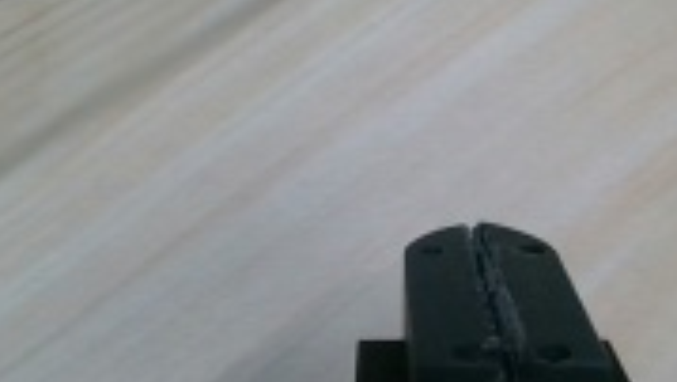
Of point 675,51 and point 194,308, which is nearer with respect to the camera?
point 194,308

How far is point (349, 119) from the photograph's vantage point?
0.16 metres

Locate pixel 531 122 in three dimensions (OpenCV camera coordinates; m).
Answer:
(0.039, -0.014, 0.165)

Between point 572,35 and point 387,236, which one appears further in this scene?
point 572,35

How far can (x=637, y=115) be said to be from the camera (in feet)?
0.55

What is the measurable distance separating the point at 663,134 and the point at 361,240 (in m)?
0.07

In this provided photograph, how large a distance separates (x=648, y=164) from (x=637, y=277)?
2.6 cm

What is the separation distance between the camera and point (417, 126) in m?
0.16

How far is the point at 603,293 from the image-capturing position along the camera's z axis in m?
0.15

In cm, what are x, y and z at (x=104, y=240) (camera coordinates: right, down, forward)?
(-4.1, 0.9, 14.9)

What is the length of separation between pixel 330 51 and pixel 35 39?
5.9 cm

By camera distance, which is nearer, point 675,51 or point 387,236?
point 387,236

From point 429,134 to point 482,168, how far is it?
1.3 centimetres

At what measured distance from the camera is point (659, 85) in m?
0.17

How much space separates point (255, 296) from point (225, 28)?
0.06m

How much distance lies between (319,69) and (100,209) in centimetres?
5.1

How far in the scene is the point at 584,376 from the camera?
0.08m

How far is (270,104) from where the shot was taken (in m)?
0.16

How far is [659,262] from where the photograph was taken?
5.87 inches

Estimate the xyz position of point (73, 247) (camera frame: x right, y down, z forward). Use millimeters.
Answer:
(-46, 10, 148)

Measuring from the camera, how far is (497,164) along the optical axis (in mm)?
159
